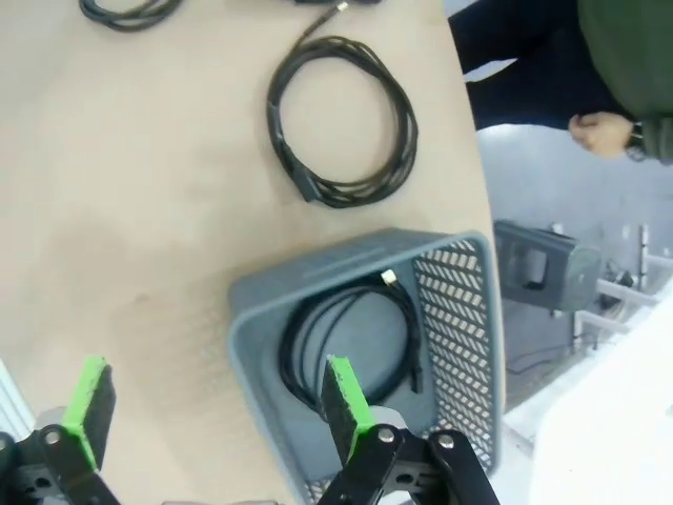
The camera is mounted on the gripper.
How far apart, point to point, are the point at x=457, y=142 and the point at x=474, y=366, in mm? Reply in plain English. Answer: Taking depth into account, the point at x=457, y=142 and the point at x=474, y=366 are 250 millimeters apart.
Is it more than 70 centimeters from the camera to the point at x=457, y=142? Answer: nope
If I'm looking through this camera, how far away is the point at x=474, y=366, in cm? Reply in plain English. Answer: The z-distance from the camera to the point at x=474, y=366 is 36.8 centimeters.
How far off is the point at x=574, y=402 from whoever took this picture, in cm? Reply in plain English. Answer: In camera coordinates, the point at x=574, y=402 has a depth of 62.8 centimeters.
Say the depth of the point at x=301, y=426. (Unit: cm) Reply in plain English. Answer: Looking through the camera, the point at x=301, y=426 is about 41.3 centimeters away.
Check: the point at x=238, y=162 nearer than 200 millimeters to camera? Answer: nope
